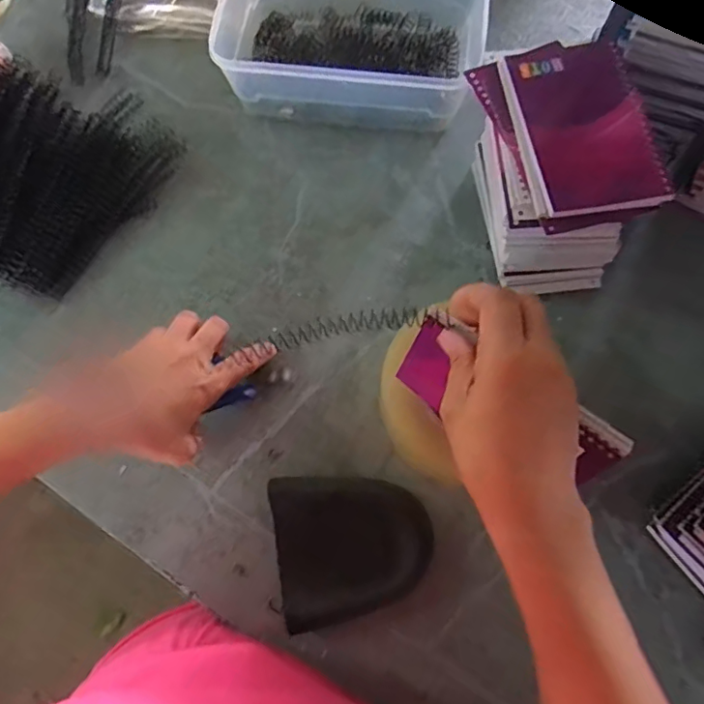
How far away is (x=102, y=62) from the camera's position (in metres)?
0.556

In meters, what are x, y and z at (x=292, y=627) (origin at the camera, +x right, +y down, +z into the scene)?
(-0.038, 0.178, 0.359)

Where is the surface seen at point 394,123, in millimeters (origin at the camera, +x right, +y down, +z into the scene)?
(40, -216, 524)

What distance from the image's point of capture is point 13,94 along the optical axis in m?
0.477

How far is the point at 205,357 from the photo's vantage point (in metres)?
0.390

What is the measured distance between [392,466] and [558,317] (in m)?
0.185

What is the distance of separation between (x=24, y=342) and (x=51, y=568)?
3.138 ft

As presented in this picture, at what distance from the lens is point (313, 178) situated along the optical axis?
0.510 m

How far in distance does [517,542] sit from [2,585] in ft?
4.373

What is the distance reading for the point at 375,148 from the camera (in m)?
0.528

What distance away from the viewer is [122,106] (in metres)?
0.536

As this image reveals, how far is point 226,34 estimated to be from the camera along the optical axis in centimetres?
49.8

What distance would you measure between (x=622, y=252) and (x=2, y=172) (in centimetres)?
52.5

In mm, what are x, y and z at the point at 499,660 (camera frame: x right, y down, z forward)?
(99, 207, 372)

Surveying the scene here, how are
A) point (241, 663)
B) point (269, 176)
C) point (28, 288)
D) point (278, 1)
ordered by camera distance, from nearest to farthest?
point (241, 663)
point (28, 288)
point (269, 176)
point (278, 1)

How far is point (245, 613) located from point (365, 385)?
185mm

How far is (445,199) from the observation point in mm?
501

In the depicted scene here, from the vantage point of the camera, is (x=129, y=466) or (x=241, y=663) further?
(x=129, y=466)

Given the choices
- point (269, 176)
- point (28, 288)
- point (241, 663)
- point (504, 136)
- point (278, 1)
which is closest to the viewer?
point (241, 663)

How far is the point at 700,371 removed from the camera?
0.441 metres

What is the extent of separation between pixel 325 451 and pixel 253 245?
0.190 metres

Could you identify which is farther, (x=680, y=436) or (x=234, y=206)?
(x=234, y=206)
